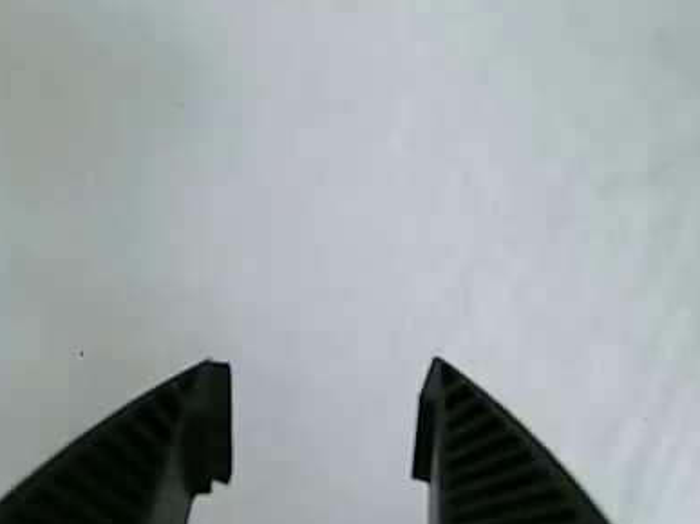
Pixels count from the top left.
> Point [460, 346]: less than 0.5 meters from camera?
yes
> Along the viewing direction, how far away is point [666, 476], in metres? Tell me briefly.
Roughly 0.221 meters from the viewpoint.
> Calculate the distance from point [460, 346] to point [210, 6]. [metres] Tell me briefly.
Close to 0.118 meters.
